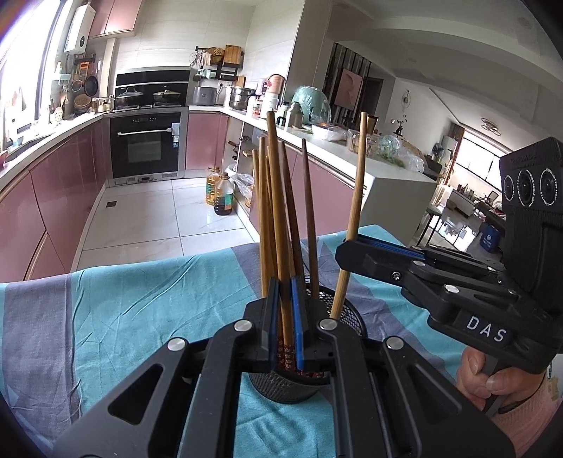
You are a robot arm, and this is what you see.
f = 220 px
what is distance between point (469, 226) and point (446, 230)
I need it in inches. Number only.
22.3

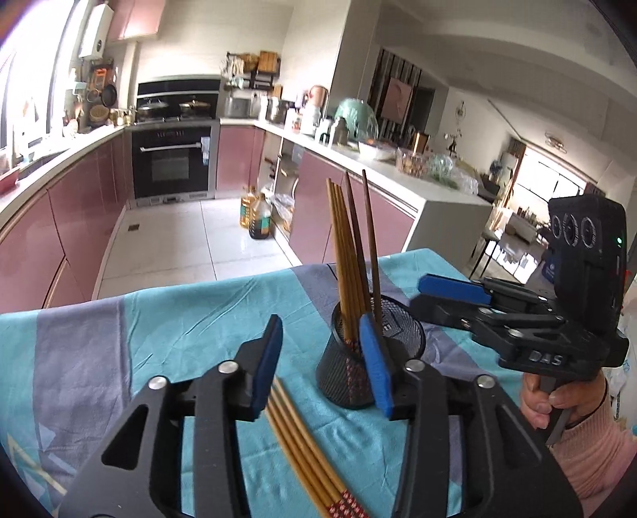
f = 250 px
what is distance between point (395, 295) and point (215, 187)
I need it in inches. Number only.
86.5

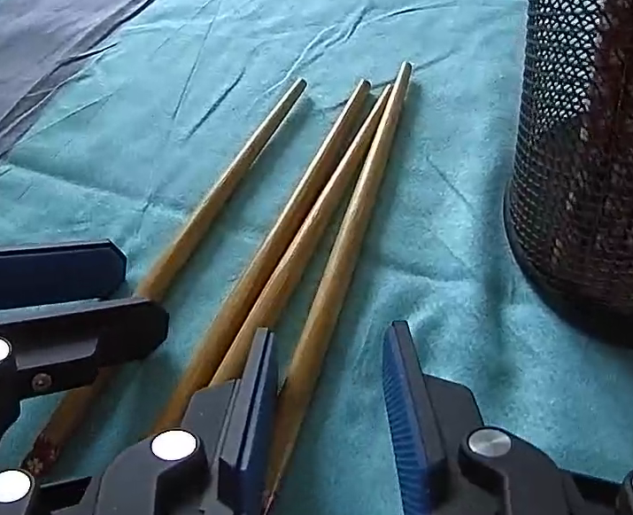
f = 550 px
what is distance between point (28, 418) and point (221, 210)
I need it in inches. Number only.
3.4

